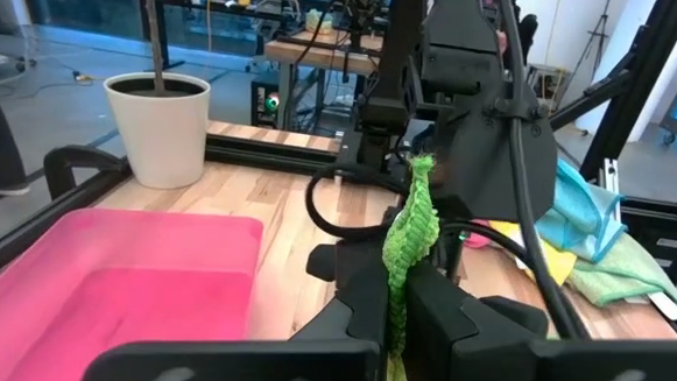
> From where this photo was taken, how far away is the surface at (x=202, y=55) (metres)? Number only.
4.55
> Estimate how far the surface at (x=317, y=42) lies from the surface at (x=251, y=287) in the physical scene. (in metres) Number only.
1.80
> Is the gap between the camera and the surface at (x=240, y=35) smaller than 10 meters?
Yep
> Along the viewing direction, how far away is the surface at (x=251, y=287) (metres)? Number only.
0.40
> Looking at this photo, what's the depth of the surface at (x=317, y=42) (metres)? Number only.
1.98
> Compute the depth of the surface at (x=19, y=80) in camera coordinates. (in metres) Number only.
3.43
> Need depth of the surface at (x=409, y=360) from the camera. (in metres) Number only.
0.08
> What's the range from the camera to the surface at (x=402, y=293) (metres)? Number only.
0.09
